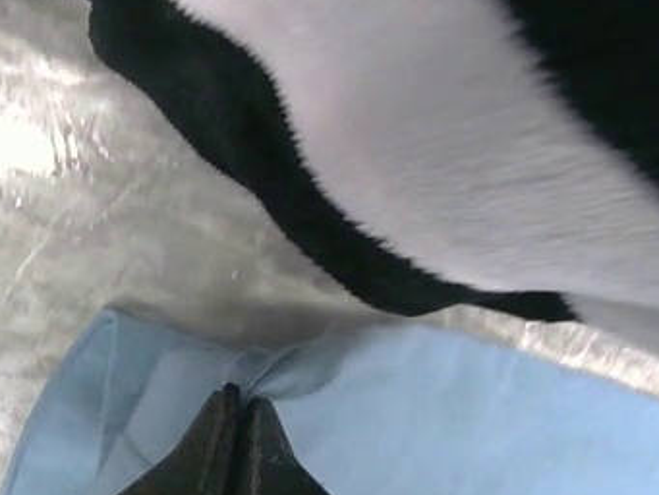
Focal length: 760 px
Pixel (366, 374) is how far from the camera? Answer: Roughly 25.6 cm.
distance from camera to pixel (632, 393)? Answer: Roughly 29.1 cm.
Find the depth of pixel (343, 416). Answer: Roughly 25.4 cm.
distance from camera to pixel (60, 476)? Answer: Roughly 22.4 cm.
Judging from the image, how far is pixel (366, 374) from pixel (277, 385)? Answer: Roughly 3.1 cm.
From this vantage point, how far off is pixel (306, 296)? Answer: Roughly 25.0 cm.
